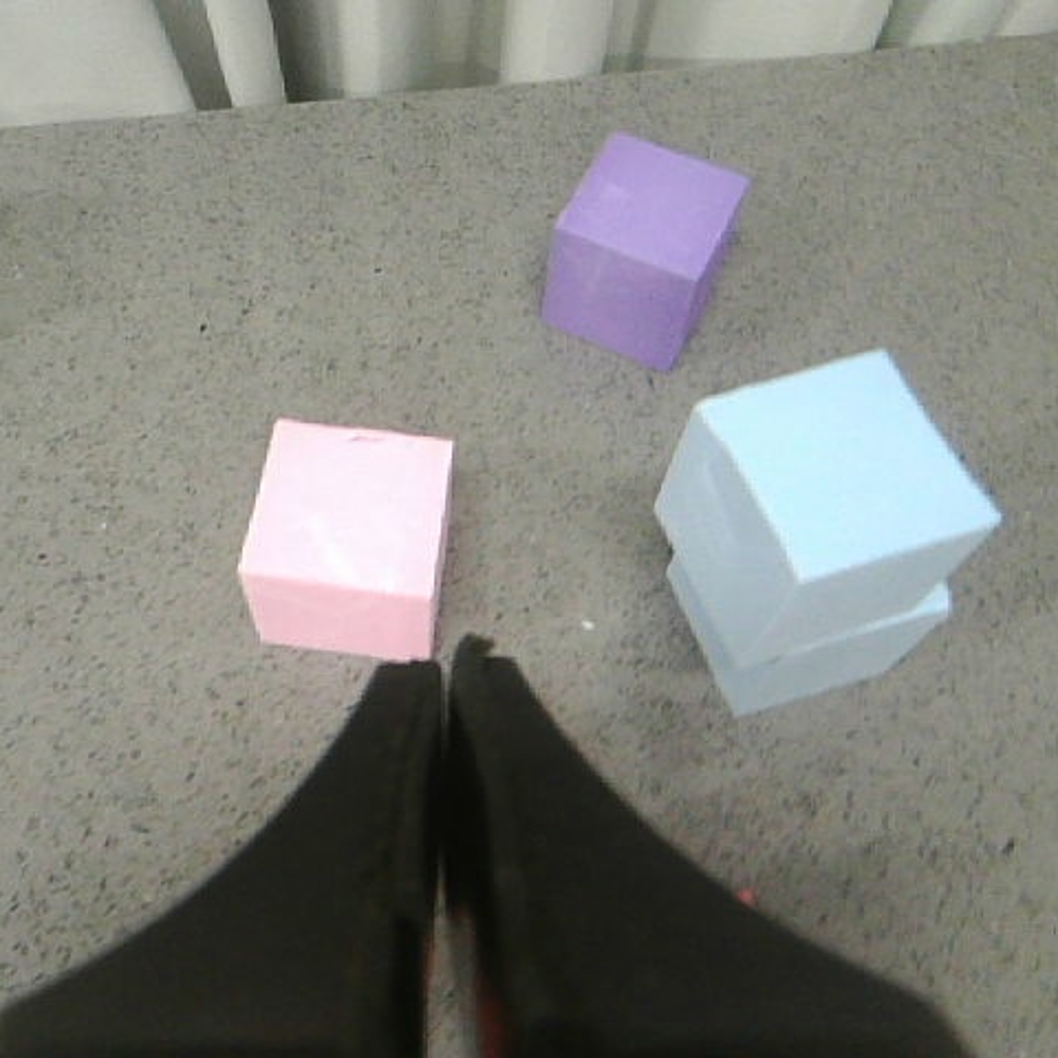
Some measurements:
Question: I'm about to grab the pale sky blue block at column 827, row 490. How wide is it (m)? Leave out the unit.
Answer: 0.081

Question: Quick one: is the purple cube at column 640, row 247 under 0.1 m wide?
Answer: Yes

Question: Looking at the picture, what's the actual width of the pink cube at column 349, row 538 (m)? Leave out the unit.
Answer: 0.063

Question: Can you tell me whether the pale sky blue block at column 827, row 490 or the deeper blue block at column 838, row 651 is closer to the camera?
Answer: pale sky blue block

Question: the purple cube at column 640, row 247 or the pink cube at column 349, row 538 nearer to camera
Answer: pink cube

